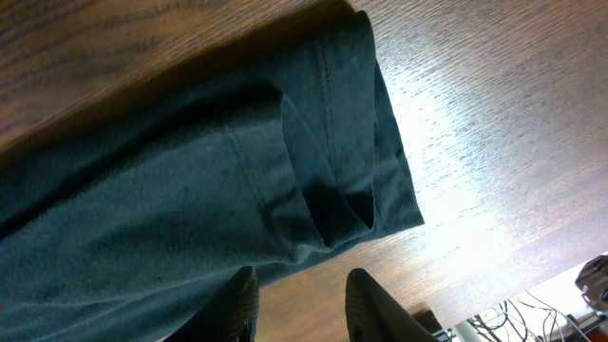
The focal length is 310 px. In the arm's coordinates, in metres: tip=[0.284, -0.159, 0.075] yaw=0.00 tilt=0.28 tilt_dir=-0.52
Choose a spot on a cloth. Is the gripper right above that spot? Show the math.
Cloth: pixel (250, 176)
Going straight down, the gripper lands at: (266, 163)
Gap right in the image ≈ -0.008 m
Gap up in the image ≈ -0.007 m
Image right, in the arm's axes = (cos(yaw), sin(yaw)) = (cos(0.00), sin(0.00)) = (1.000, 0.000)
Image up, in the arm's axes = (-sin(yaw), cos(yaw)) = (0.000, 1.000)
Move = gap right × image right + gap up × image up = -0.008 × (1.000, 0.000) + (-0.007) × (0.000, 1.000) = (-0.008, -0.007) m
Goal = tip + move = (0.284, -0.159) + (-0.008, -0.007) = (0.276, -0.166) m
Length of the move = √((-0.008)² + (-0.007)²) = 0.011 m
Lined up (within 0.02 m)? 0.011 < 0.02, so yes
